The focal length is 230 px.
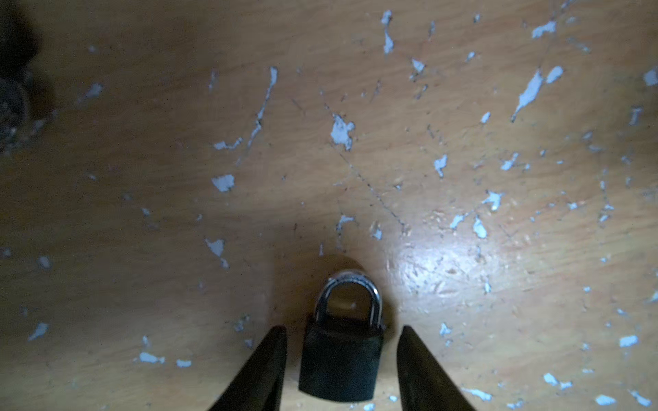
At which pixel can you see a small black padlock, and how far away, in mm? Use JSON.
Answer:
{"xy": [340, 356], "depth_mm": 90}

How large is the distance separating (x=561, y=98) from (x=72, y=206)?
197 millimetres

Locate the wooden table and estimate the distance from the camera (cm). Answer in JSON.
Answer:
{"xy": [320, 142], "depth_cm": 9.0}

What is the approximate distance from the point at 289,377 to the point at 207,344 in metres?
0.039

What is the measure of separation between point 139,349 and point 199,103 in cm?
10.4

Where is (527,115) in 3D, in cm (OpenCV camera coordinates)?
(7.2, -3.4, 8.9)

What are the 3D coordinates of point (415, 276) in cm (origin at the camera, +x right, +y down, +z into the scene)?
(3.2, 2.7, 9.9)

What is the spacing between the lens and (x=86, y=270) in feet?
0.319

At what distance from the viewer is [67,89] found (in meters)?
0.087

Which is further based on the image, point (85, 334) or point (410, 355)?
point (85, 334)

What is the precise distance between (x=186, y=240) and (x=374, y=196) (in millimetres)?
80

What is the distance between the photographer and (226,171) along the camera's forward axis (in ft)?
0.300

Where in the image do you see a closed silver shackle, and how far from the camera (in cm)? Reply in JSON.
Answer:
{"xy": [350, 284], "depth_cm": 9.8}

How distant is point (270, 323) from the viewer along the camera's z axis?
10.1 cm

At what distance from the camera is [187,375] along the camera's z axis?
0.105 m

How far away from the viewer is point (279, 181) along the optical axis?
0.092m

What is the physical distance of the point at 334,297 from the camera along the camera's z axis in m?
0.099

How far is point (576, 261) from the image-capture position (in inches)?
3.86
